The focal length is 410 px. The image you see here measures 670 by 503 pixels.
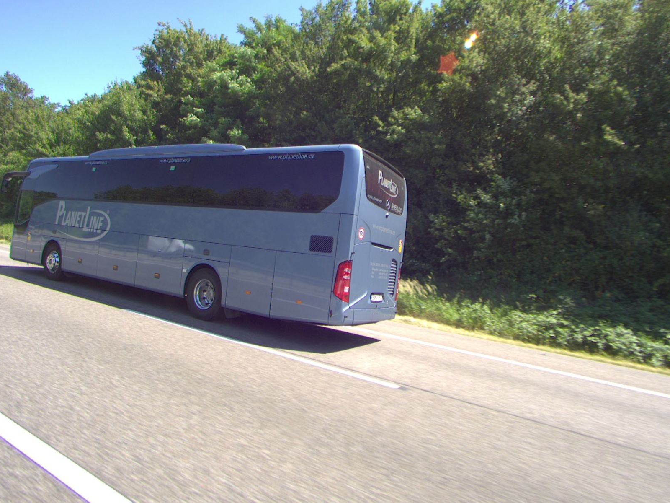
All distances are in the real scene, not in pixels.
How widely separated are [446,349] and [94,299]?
8.07 metres

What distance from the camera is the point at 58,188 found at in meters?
11.7

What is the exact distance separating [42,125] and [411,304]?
40226 mm

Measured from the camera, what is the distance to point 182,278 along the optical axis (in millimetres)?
8679

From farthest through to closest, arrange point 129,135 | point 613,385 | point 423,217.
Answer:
point 129,135 > point 613,385 > point 423,217

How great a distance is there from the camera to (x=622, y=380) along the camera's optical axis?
7.91 meters

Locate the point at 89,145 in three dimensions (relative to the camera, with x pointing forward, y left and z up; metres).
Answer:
(27.92, 16.62, 6.89)

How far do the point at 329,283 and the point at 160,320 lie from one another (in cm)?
370

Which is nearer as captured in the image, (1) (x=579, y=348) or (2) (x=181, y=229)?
(2) (x=181, y=229)

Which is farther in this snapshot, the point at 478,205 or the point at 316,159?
the point at 478,205

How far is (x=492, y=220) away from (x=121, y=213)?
1257 cm

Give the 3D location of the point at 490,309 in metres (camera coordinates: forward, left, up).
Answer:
(14.39, -5.41, -1.93)

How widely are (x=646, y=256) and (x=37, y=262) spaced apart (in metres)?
19.1

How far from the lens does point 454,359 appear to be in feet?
26.1

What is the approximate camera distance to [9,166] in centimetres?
3853

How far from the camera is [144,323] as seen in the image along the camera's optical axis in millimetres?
7601

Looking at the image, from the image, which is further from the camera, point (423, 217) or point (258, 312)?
point (258, 312)

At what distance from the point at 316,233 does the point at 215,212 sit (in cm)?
250

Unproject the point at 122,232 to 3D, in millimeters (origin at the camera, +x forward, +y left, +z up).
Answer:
(9814, 5074, 430)

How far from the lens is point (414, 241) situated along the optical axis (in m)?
6.64

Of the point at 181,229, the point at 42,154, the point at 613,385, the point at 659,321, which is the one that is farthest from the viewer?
the point at 42,154

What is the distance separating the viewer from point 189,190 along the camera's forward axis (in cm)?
887

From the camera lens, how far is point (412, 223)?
655cm
